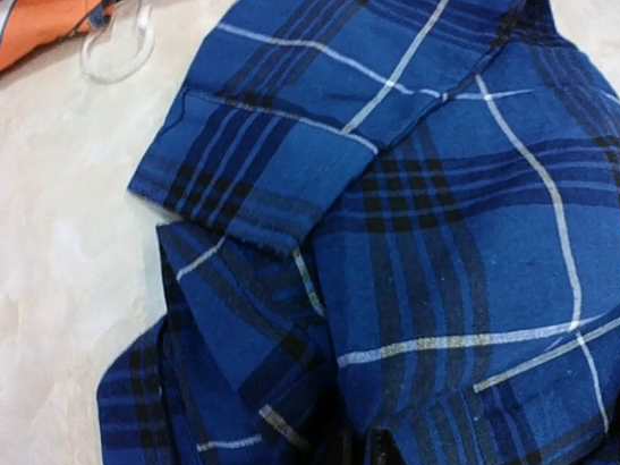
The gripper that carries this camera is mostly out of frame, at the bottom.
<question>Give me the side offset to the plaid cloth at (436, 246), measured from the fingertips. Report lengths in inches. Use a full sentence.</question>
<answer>Laterally, the plaid cloth at (436, 246) lies away from the gripper tips by 1.0 in right.</answer>
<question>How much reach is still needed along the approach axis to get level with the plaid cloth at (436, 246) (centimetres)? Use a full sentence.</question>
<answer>The gripper's remaining advance to be level with the plaid cloth at (436, 246) is 5.3 cm.</answer>
